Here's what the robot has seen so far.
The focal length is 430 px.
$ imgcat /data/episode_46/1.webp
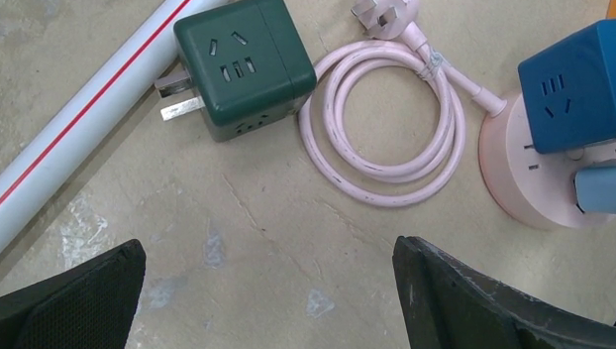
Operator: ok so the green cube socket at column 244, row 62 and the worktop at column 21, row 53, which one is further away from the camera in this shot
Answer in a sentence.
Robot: I'd go with the worktop.
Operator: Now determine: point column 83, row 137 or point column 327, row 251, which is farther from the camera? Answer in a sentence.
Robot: That's point column 327, row 251.
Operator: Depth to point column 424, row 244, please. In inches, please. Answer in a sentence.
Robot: It's 5.4 inches away.
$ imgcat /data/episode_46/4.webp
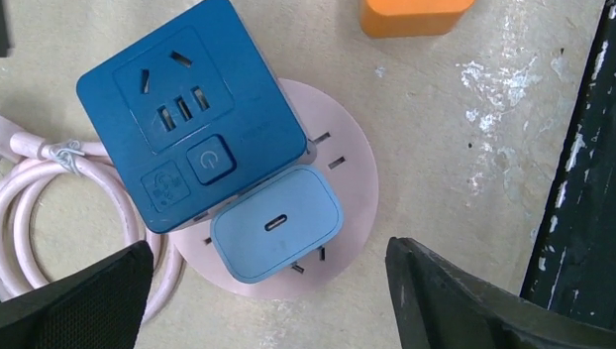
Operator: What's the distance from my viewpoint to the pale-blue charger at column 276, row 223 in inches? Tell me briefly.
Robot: About 5.4 inches.
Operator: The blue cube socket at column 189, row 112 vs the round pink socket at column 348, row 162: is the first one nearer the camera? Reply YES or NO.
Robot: YES.
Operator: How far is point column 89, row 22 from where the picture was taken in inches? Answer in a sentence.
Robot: I'd say 8.9 inches.
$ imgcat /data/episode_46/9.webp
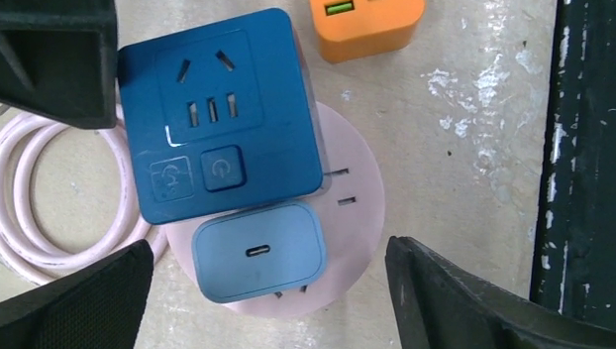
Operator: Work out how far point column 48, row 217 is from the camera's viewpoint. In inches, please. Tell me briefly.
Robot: 9.0 inches, roughly.
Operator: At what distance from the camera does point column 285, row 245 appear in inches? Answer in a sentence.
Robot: That's 5.2 inches.
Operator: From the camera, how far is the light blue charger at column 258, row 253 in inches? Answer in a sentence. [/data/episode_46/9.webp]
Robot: It's about 5.2 inches away.
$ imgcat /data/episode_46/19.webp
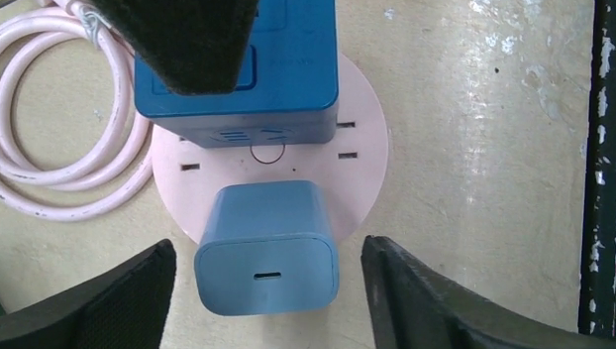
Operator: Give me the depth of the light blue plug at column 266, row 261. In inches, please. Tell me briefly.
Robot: 4.8 inches.
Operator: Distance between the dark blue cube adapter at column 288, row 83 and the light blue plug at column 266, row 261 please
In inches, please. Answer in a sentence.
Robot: The distance is about 2.0 inches.
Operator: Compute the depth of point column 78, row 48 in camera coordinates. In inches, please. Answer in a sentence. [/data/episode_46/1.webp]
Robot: The depth is 9.6 inches.
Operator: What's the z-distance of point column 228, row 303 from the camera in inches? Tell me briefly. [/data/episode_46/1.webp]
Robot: Roughly 9.6 inches from the viewpoint.
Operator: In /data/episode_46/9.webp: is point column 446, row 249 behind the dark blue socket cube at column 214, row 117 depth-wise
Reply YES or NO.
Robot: YES.
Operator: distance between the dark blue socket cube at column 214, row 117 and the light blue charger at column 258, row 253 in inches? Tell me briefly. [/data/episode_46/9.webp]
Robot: Around 1.7 inches, point to point.
